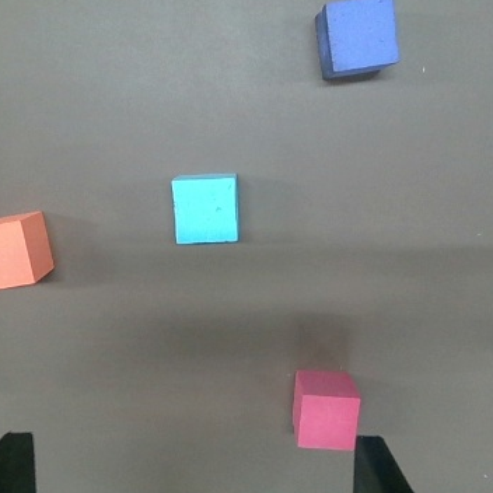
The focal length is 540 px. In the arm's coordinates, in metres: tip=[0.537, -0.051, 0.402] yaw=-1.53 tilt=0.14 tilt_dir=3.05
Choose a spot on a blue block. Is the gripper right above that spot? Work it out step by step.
Blue block: at (356, 27)
Going straight down, the gripper lands at: (226, 225)
Offset right in the picture ≈ 0.116 m
Offset up in the picture ≈ 0.171 m
Picture right, in the arm's axes = (cos(yaw), sin(yaw)) = (cos(-1.53), sin(-1.53)) = (0.041, -0.999)
Picture up, in the arm's axes = (-sin(yaw), cos(yaw)) = (0.999, 0.041)
Move = offset right * picture right + offset up * picture up = 0.116 * (0.041, -0.999) + 0.171 * (0.999, 0.041) = (0.176, -0.109) m
New position = tip + move = (0.537, -0.051) + (0.176, -0.109) = (0.713, -0.160) m
Length of the move = sqrt(0.176^2 + (-0.109)^2) = 0.207 m
Lined up (within 0.02 m)? 0.207 >= 0.02, so no
